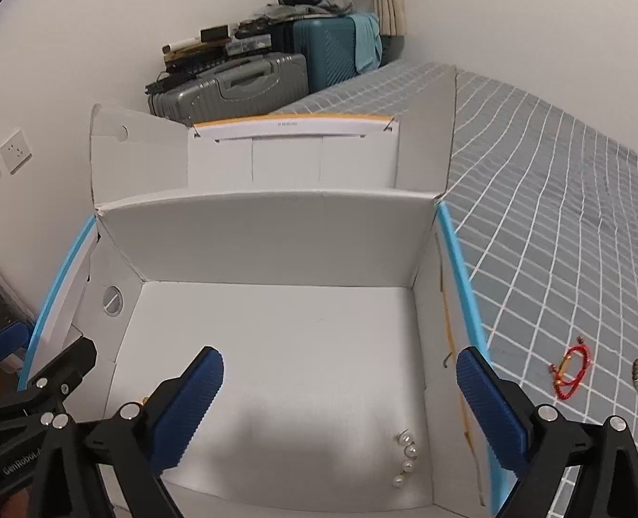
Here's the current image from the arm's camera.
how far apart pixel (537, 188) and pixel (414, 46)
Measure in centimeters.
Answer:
About 88 centimeters.
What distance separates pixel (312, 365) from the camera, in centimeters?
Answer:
About 25 centimeters from the camera.
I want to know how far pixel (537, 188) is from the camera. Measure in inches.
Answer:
18 inches, roughly.
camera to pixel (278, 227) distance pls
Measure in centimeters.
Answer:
Roughly 25 centimeters from the viewpoint.
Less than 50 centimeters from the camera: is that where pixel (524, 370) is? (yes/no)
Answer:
Yes.
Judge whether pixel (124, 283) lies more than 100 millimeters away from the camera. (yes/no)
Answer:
Yes.
